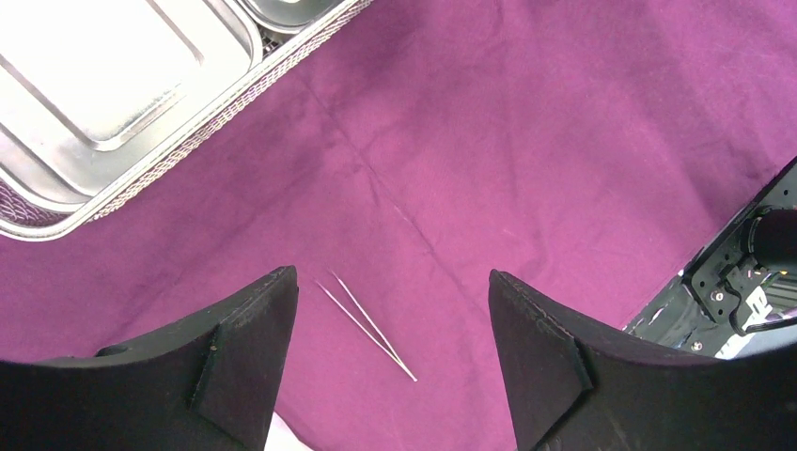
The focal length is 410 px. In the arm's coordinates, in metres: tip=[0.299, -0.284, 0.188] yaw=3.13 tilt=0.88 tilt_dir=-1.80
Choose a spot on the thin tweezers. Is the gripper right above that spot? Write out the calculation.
Thin tweezers: pixel (391, 352)
Where the gripper would land: (339, 247)
Offset right in the picture ~ 0.043 m
Offset up in the picture ~ -0.087 m
Picture right, in the arm's axes = (cos(yaw), sin(yaw)) = (cos(3.13), sin(3.13)) = (-1.000, 0.012)
Picture up, in the arm's axes = (-sin(yaw), cos(yaw)) = (-0.012, -1.000)
Move = offset right * picture right + offset up * picture up = 0.043 * (-1.000, 0.012) + (-0.087) * (-0.012, -1.000) = (-0.042, 0.088) m
New position = tip + move = (0.299, -0.284) + (-0.042, 0.088) = (0.257, -0.196) m
Length of the move = sqrt((-0.042)**2 + 0.088**2) = 0.098 m
Lined up (within 0.02 m)? 0.098 >= 0.02, so no
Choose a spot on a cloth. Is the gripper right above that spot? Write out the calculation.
Cloth: pixel (540, 138)
Where the gripper would land: (339, 247)
Offset right in the picture ~ 0.173 m
Offset up in the picture ~ 0.091 m
Picture right, in the arm's axes = (cos(yaw), sin(yaw)) = (cos(3.13), sin(3.13)) = (-1.000, 0.012)
Picture up, in the arm's axes = (-sin(yaw), cos(yaw)) = (-0.012, -1.000)
Move = offset right * picture right + offset up * picture up = 0.173 * (-1.000, 0.012) + 0.091 * (-0.012, -1.000) = (-0.174, -0.089) m
New position = tip + move = (0.299, -0.284) + (-0.174, -0.089) = (0.125, -0.373) m
Length of the move = sqrt((-0.174)**2 + (-0.089)**2) = 0.195 m
Lined up (within 0.02 m)? 0.195 >= 0.02, so no
